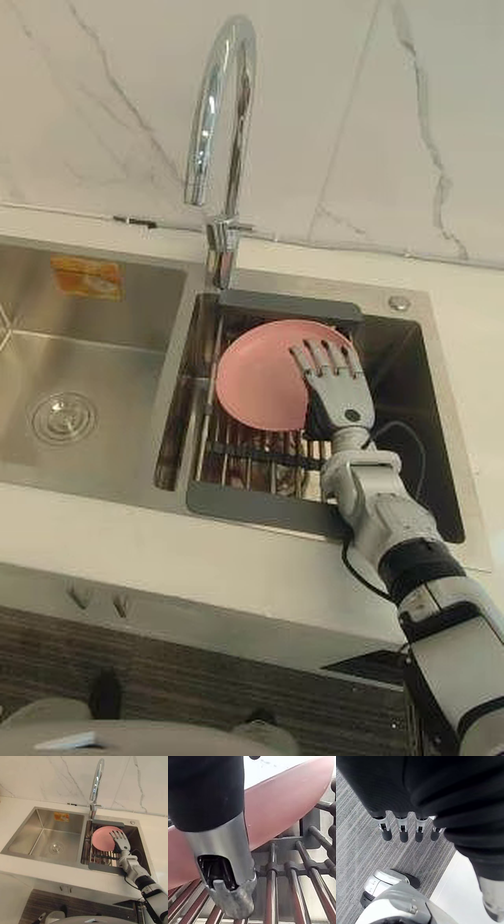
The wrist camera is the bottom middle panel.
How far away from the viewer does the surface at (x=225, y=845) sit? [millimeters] 61 millimeters.
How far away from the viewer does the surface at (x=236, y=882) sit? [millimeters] 67 millimeters.
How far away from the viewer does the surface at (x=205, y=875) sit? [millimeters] 65 millimeters.
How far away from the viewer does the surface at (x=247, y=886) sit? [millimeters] 70 millimeters.
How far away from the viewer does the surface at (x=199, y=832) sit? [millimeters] 55 millimeters.
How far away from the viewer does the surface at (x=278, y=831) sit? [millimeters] 118 millimeters.
